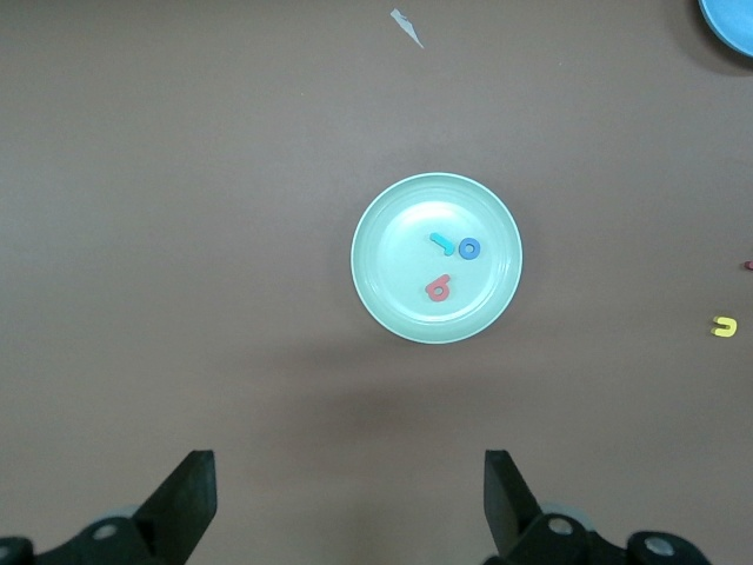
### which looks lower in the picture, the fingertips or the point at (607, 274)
The fingertips

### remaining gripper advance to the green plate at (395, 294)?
About 38.6cm

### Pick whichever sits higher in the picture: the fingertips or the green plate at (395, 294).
The green plate at (395, 294)

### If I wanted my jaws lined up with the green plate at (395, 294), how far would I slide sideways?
Right by 2.8cm

